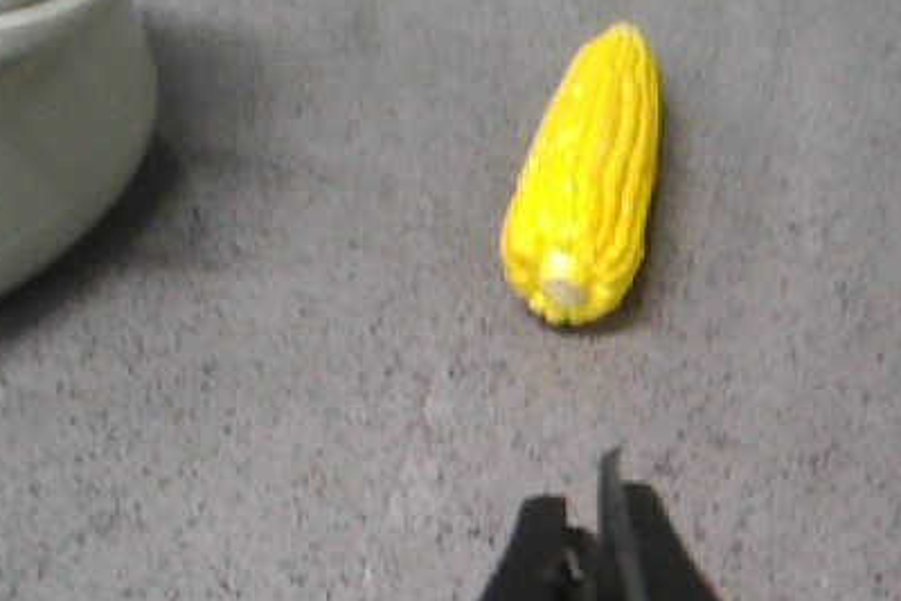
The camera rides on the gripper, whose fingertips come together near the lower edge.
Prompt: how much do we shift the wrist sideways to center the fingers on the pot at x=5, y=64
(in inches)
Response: 7.2 in left

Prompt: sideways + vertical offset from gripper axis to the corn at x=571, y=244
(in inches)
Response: 0.2 in left and 2.1 in down

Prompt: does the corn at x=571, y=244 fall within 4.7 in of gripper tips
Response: no

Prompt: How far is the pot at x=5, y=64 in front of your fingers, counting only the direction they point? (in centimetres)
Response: 25.4 cm

